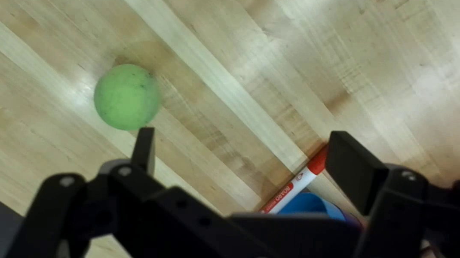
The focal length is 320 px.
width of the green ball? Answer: 0.06 m
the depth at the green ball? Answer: 0.28 m
